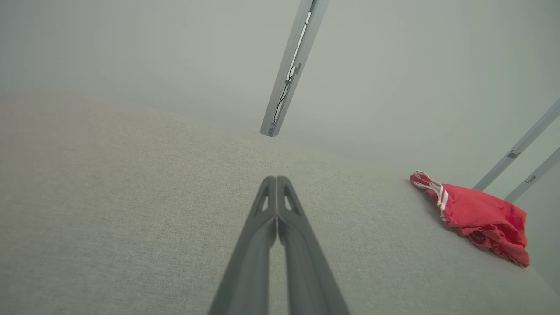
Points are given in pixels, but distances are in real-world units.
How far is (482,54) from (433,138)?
315 mm

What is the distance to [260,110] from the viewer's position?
0.735 metres

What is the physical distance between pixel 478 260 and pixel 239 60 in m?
0.735

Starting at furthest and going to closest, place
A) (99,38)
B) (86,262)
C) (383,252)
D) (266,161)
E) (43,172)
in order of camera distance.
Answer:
(99,38), (266,161), (383,252), (43,172), (86,262)

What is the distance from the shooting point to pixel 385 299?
235 mm

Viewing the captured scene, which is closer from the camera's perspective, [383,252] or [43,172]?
[43,172]

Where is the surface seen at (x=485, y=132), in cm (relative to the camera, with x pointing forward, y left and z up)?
(83.4, -83.5, 14.6)

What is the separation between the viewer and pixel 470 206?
401 mm

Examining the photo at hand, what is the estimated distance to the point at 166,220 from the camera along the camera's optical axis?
220mm

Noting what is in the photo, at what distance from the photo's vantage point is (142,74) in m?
0.640

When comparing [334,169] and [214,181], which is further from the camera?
[334,169]

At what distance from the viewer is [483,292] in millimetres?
299

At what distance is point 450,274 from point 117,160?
48.7cm

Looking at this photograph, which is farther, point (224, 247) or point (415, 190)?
point (415, 190)

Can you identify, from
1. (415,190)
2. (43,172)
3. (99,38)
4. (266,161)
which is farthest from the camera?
(99,38)

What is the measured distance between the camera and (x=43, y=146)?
24.5cm

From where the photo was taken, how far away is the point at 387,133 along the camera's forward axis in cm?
81.8

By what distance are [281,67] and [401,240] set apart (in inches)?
22.67

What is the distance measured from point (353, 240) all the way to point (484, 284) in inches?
9.36

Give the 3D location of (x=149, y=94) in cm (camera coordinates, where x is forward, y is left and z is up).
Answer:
(67.7, 42.1, 23.8)

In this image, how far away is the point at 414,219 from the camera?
1.260 feet

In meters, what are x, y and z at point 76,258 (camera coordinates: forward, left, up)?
(0.167, 0.167, -0.074)

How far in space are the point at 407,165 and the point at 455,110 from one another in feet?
0.885
